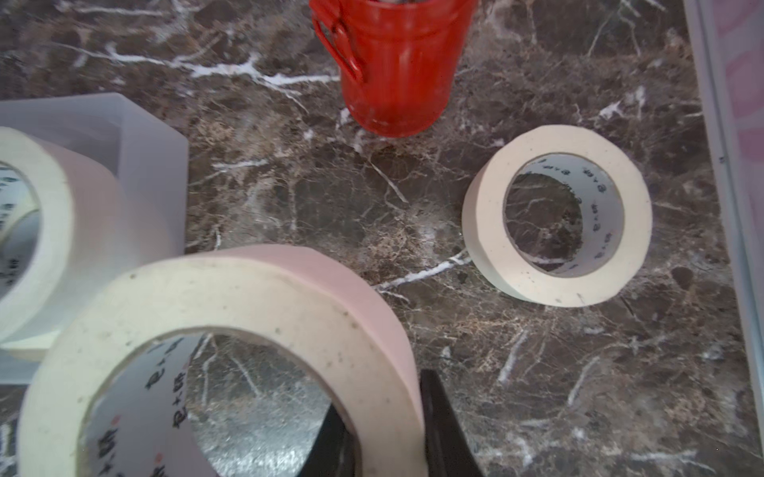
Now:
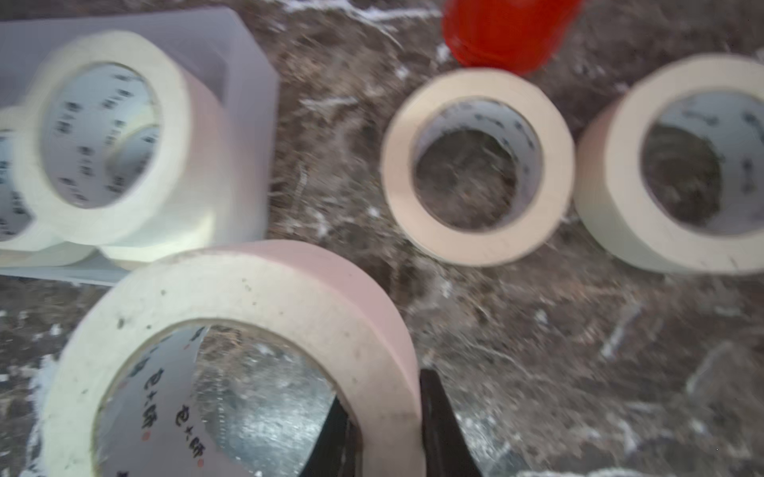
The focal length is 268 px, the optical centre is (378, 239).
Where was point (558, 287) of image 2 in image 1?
[459, 324]
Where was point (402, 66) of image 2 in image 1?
[308, 128]
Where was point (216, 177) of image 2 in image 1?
[111, 261]
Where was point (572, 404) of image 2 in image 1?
[477, 429]
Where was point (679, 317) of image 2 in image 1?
[557, 339]
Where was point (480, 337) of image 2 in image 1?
hidden
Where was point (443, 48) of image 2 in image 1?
[345, 111]
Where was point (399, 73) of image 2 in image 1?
[305, 135]
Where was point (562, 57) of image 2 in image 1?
[448, 117]
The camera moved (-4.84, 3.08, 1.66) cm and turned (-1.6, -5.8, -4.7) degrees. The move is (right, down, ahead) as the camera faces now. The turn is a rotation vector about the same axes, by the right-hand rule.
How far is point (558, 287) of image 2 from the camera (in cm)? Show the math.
Match in image 1: (459, 324)
Lens distortion: small
Corrected for the turn = (459, 324) rotated by (1.6, 5.8, 4.7) degrees = (481, 326)
Disparity in x = 481 - 558 = -77 px
Pixels from centre = 481 - 378 = 103 px
Depth = (focal length × move right - pixels from centre × move ahead) / disparity = (268 × (-4.84) - 103 × 1.66) / (-77) = (-1297.12 - 170.98) / (-77) = -1468.1 / (-77) = 19.1 cm
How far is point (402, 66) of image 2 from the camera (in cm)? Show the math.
Match in image 1: (308, 128)
Lens distortion: small, but non-square pixels can throw off triangulation
Estimated depth ≈ 21.5 cm
